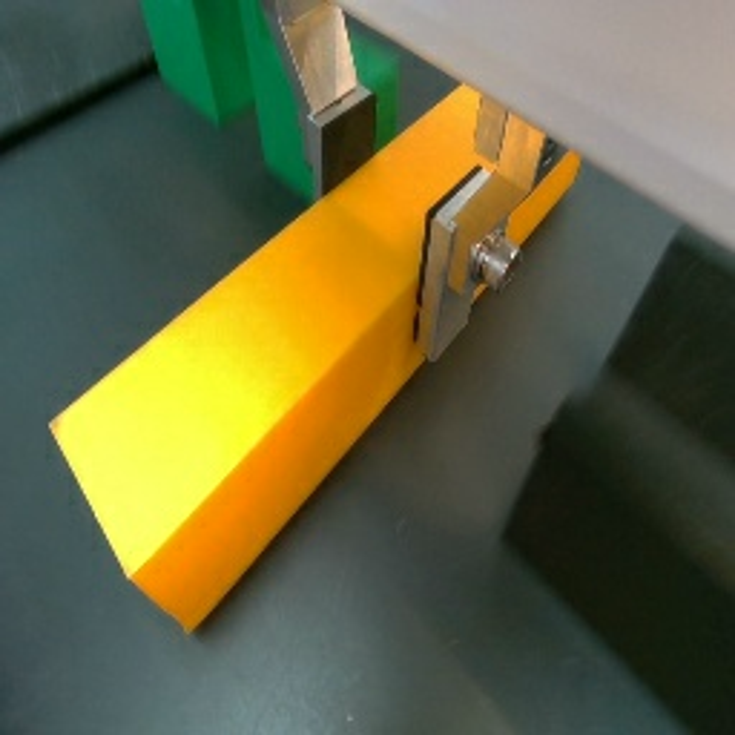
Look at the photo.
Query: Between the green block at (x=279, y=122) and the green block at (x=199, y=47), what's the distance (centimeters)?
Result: 6.2 cm
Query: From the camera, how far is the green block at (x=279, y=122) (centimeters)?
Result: 19.5 cm
